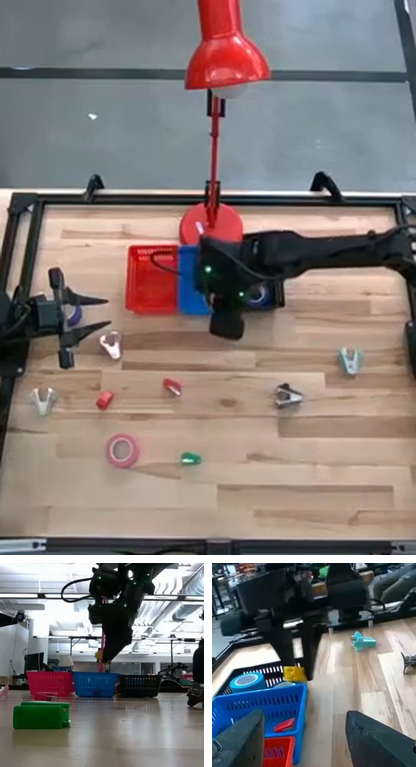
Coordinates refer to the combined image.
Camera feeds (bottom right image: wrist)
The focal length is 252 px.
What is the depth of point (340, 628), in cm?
75.0
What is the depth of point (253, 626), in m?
0.34
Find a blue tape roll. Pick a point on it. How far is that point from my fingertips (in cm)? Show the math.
Where the fingertips would meet: at (307, 726), depth ~ 11.0 cm
Blue tape roll: at (245, 680), depth ~ 45.3 cm
Ahead = object depth - fingertip depth = 45.3 - 11.0 = 34.3 cm
Right of the fingertips ~ -8.0 cm
Down from the fingertips ~ -2.3 cm
Distance = sqrt(ahead**2 + right**2 + down**2) = sqrt(34.3**2 + (-8.0)**2 + (-2.3)**2) = 35.3 cm
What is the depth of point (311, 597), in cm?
30.8
